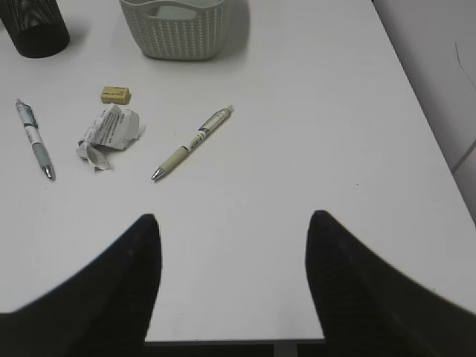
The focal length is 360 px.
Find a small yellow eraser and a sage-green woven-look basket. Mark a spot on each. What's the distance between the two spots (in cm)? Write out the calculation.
Small yellow eraser: at (113, 94), depth ≈ 47.4 cm
Sage-green woven-look basket: at (186, 30), depth ≈ 48.3 cm
Difference across the image ≈ 12.7 cm
Depth difference = 48.3 − 47.4 = 0.9 cm
Distance = √(difference across the image² + depth difference²) = √(12.7² + 0.9²) = 12.7 cm
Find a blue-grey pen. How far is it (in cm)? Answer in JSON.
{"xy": [25, 111], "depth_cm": 45.3}
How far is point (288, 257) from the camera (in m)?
0.35
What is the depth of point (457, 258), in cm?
35.8
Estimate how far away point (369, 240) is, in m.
0.37
